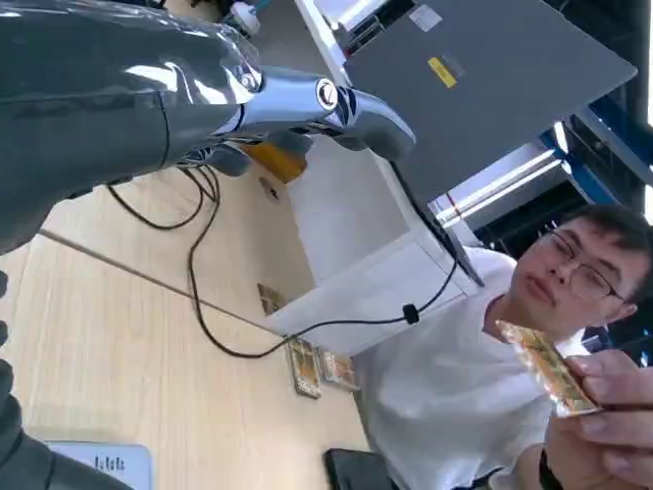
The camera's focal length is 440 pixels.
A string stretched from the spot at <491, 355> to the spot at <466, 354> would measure 1.4 inches.
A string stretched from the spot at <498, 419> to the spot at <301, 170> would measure 23.1 inches.
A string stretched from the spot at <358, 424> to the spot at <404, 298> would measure 8.2 inches.
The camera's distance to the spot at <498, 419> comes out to 26.8 inches.
